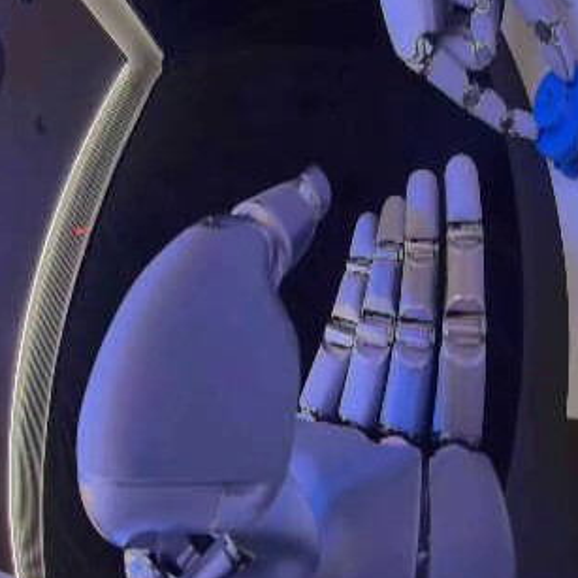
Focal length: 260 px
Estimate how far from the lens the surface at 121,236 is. 91.4 cm.
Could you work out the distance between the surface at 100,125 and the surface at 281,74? 95.2 cm.
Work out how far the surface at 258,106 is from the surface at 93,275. 91.2 cm.
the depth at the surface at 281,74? 80.9 cm.
